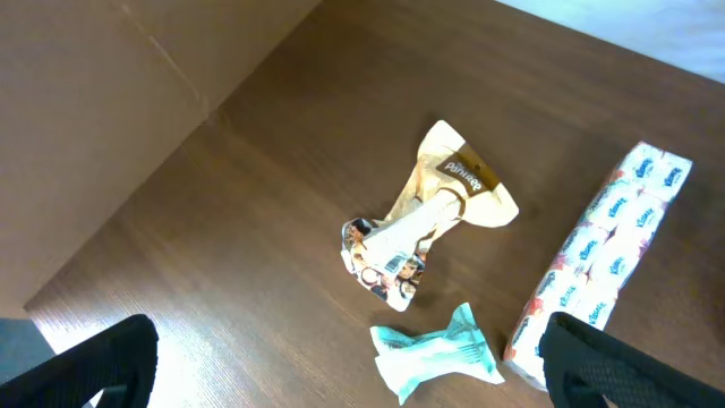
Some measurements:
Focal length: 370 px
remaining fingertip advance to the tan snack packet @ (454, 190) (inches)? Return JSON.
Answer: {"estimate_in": 12.7}
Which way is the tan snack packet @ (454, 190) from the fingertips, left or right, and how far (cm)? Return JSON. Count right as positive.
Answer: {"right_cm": 10.7}
